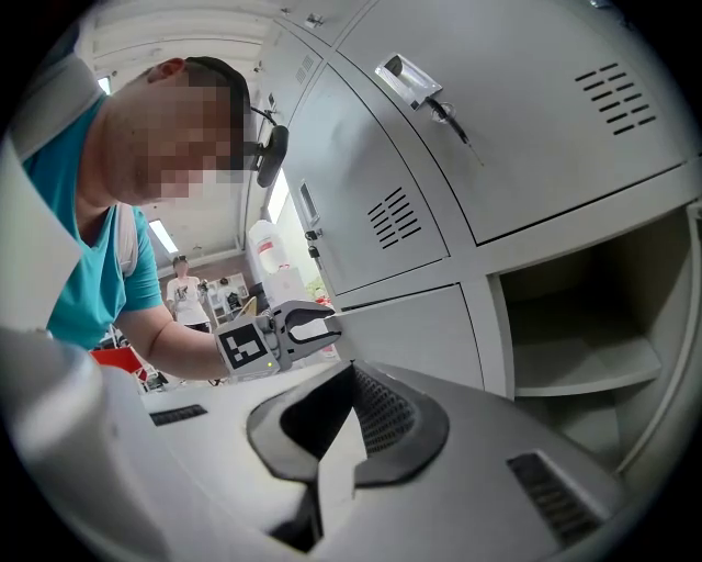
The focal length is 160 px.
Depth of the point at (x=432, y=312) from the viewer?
~20.0 cm.
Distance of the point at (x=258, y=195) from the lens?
~255.4 cm.
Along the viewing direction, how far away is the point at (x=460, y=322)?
~17.6 cm.
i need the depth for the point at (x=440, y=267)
~17.9 cm.
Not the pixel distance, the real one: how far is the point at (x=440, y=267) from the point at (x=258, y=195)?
~331.6 cm.
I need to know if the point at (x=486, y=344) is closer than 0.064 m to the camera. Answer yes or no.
No.
